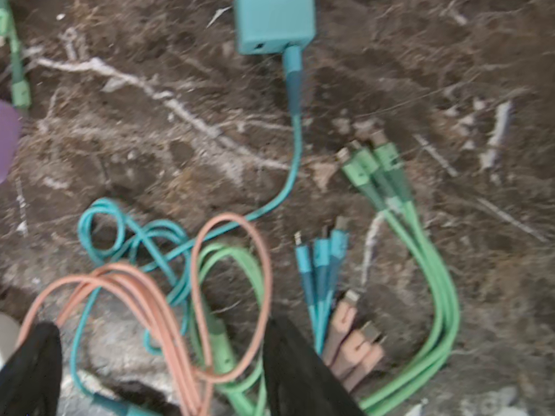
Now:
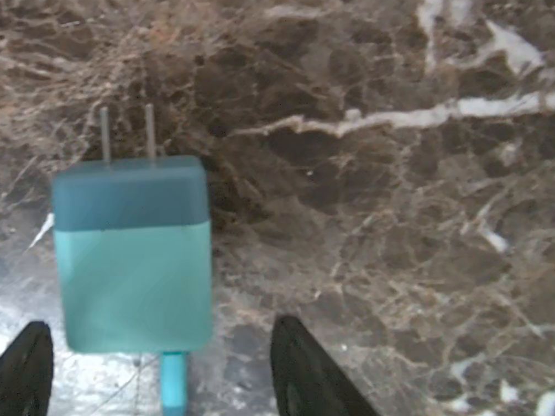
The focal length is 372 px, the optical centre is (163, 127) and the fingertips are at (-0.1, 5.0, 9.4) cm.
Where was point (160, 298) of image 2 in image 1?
[288, 10]
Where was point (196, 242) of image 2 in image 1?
out of view
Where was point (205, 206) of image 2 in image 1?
out of view
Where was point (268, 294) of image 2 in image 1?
[337, 50]
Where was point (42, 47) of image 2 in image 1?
out of view
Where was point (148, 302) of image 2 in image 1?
[281, 12]
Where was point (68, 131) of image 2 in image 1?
out of view
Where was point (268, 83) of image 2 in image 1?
out of view
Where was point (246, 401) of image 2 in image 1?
[327, 112]
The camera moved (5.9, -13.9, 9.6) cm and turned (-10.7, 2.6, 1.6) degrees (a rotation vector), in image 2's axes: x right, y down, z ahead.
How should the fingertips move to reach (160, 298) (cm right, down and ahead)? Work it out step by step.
Same point in image 1: (288, 10)
Lens distortion: small
With the camera's turn undone = (288, 10) rotated by (10.7, -2.6, -1.6) degrees = (274, -73)
Disparity in y = -73 - 298 = -371 px
Pixels from centre = -73 - 127 = -200 px
Depth = (focal length * move down - pixels from centre * move ahead) / disparity = (372 * (-13.9) - (-200) * 9.6) / (-371) = (-5170.8 - (-1920)) / (-371) = -3250.8 / (-371) = 8.8 cm
Right of the camera ≈ -0.1 cm
Down from the camera ≈ 3.8 cm
Offset = (right, down, depth) - fingertips = (-0.1, 3.8, 8.8) - (-0.1, 5.0, 9.4) = (0.0, -1.2, -0.6) cm
Between the fingers? maybe
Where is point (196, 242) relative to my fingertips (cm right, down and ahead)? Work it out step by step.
Same point in image 1: out of view, so can't triangulate
Depth ≈ 9.4 cm
Right of the camera ≈ 0.8 cm
Down from the camera ≈ 2.7 cm
Offset = (right, down, depth) - fingertips = (0.8, 2.7, 9.4) - (-0.1, 5.0, 9.4) = (0.9, -2.3, 0.0) cm
Between the fingers? no
